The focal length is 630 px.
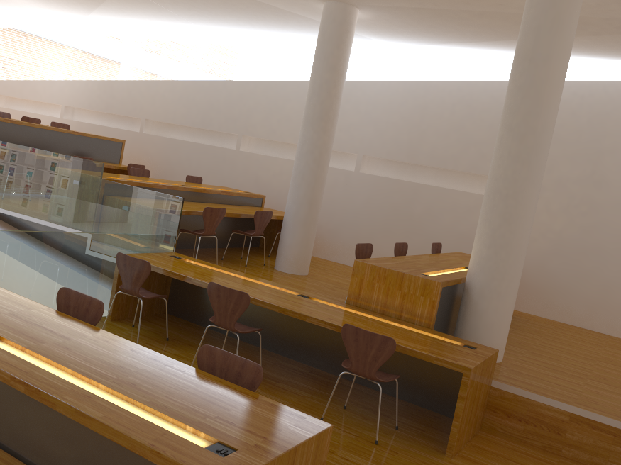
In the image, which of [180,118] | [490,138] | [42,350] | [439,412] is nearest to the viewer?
[42,350]

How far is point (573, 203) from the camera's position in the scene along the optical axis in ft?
25.8

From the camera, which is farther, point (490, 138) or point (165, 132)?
point (165, 132)

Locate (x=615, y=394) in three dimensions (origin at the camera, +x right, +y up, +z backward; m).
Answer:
(2.37, -1.26, -4.98)

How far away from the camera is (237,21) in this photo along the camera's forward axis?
950cm

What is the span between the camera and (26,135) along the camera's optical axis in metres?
8.88

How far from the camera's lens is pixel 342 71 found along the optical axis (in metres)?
7.46

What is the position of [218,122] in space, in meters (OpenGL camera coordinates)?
(-1.55, 1.85, -10.51)

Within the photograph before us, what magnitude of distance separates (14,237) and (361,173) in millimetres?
5474

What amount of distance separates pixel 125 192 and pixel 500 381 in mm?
4030

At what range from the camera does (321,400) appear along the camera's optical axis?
4.64m

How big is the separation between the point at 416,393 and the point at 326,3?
15.5ft

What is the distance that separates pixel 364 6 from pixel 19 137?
16.9 feet

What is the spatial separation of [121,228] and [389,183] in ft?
13.3

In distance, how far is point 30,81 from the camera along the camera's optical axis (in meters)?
12.9

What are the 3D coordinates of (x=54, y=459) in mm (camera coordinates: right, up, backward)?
(-986, -876, -2409)

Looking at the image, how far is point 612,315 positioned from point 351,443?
4.97 meters

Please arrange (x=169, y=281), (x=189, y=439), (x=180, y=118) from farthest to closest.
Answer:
(x=180, y=118) > (x=169, y=281) > (x=189, y=439)

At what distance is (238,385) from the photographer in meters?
2.90

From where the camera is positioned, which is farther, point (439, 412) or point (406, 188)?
point (406, 188)

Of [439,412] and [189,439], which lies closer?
[189,439]

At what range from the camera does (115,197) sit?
6.50 m

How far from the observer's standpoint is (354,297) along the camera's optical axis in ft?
17.3
